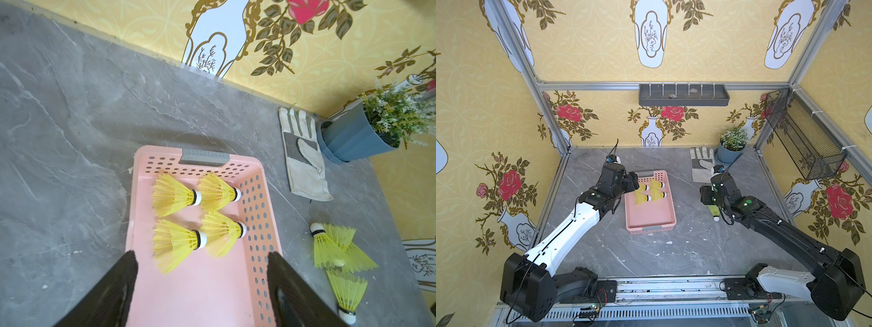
**Question:** What side-to-side motion aligns the claw with the storage box @ [190, 283]?
**Answer:** Left: 12 mm.

**Question:** Which one, up or down in the camera frame, makes the tool point straight at the storage box @ [190, 283]?
**Answer:** Down.

